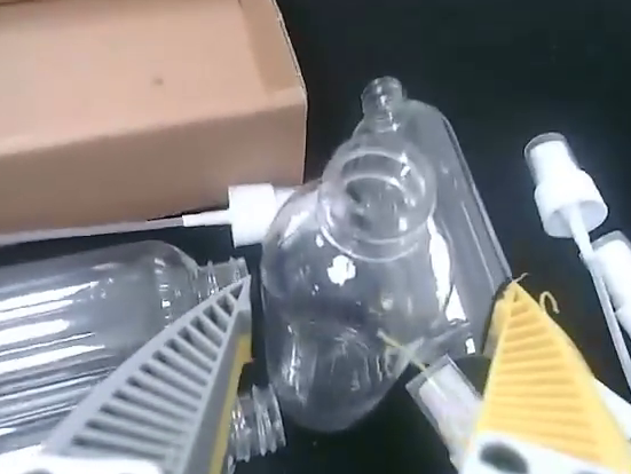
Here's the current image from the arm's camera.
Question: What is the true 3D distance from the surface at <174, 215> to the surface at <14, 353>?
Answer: 2.8 in

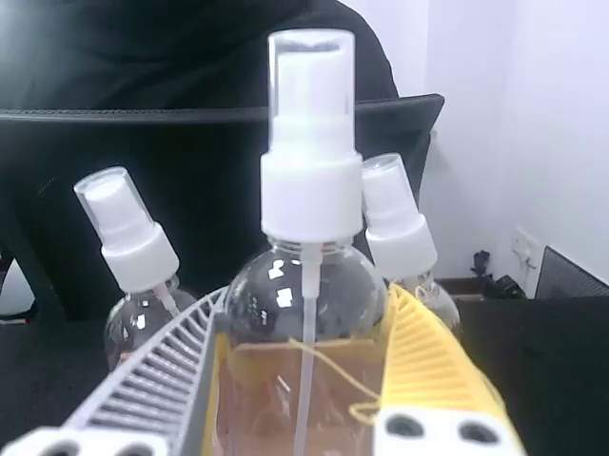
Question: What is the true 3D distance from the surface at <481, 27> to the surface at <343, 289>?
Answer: 57.0 in

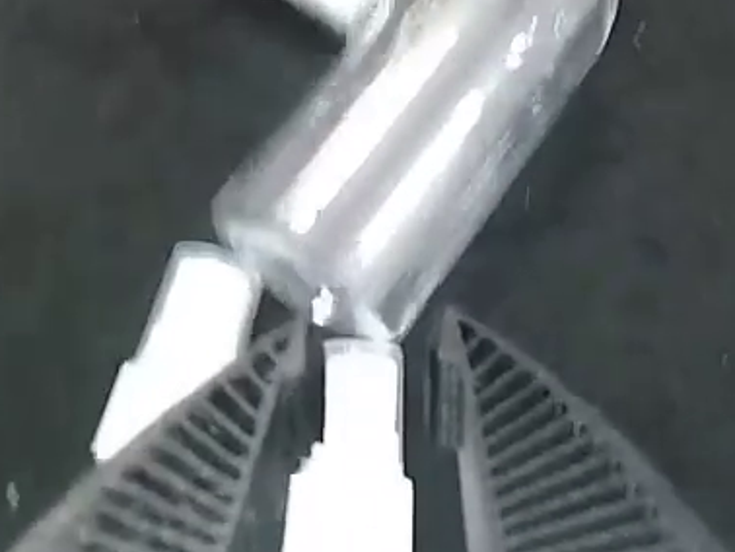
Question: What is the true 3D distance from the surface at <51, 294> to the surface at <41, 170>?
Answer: 1.1 in

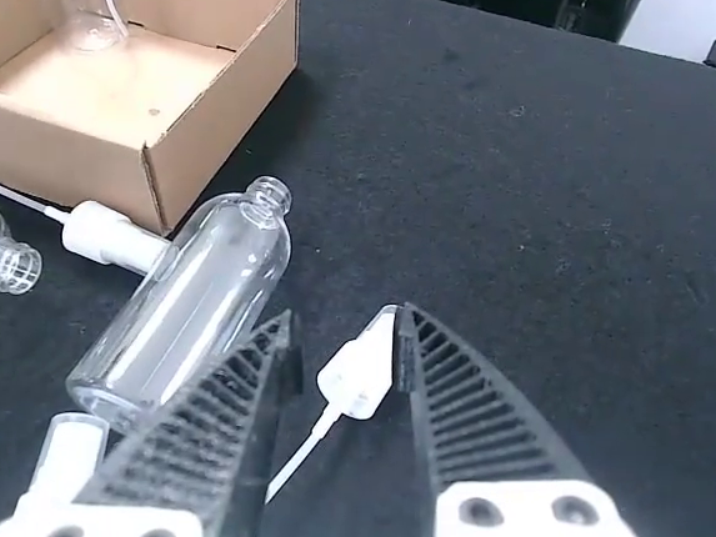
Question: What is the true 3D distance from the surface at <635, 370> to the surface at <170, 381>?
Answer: 6.6 in

